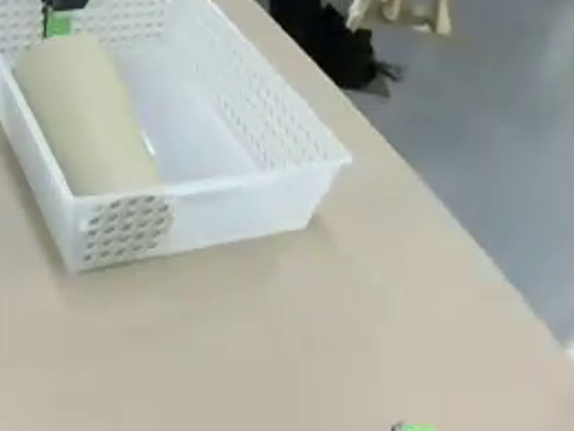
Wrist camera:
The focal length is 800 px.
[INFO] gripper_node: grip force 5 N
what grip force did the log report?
The log reported a grip force of 5 N.

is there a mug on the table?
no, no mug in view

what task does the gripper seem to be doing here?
placing or picking a beige roll-shaped item in a container

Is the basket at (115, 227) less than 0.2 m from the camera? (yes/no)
No.

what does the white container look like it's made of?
It looks like it's made of plastic.

